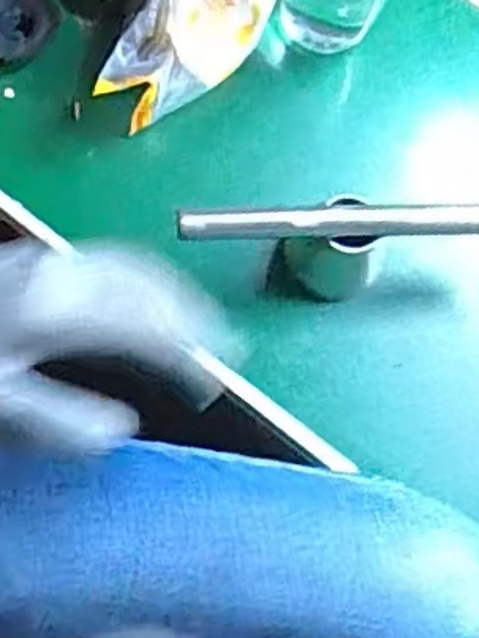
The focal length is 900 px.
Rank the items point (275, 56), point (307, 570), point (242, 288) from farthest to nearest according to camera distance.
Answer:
point (275, 56) → point (242, 288) → point (307, 570)

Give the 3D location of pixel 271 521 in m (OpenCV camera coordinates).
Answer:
(0.014, 0.095, 0.433)

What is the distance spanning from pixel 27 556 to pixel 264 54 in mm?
391

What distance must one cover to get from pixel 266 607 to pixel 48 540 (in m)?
0.107

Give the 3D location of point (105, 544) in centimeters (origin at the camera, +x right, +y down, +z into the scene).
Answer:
(-6.4, 10.7, 42.9)

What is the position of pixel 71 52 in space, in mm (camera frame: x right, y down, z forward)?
(-113, -180, 590)

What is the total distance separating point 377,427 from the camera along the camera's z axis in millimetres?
564

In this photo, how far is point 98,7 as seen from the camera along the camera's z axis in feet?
1.996

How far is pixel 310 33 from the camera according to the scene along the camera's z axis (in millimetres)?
627

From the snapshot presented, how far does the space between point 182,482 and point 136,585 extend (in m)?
0.052

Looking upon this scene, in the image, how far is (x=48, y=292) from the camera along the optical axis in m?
0.375

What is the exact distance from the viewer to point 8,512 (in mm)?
437

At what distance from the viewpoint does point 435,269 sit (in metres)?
0.584

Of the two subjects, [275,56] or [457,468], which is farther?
[275,56]

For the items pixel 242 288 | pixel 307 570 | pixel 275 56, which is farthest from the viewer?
pixel 275 56

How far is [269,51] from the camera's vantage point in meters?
0.642

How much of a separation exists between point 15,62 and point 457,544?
40.6cm

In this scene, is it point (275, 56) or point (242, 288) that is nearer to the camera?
point (242, 288)

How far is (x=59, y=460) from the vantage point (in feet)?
1.470

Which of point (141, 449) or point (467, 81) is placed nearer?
point (141, 449)

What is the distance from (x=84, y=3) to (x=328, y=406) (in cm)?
32.1

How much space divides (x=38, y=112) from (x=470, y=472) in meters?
0.356

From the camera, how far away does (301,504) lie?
0.439 metres
